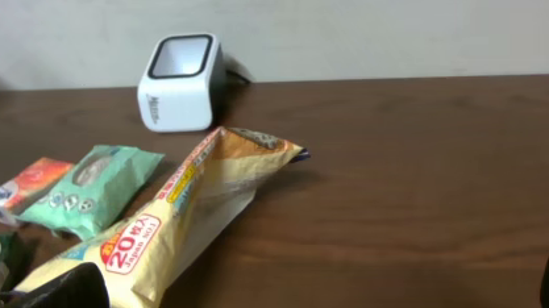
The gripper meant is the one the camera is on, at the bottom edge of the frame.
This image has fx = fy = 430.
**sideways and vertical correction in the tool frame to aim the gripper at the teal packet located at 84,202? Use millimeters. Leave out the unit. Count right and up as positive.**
-197, -124

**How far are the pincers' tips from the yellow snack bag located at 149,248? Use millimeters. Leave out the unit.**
184

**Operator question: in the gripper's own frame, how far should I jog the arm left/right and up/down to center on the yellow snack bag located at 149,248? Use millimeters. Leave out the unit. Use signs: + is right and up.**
-98, -88

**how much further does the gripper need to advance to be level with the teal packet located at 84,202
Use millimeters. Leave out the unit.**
234

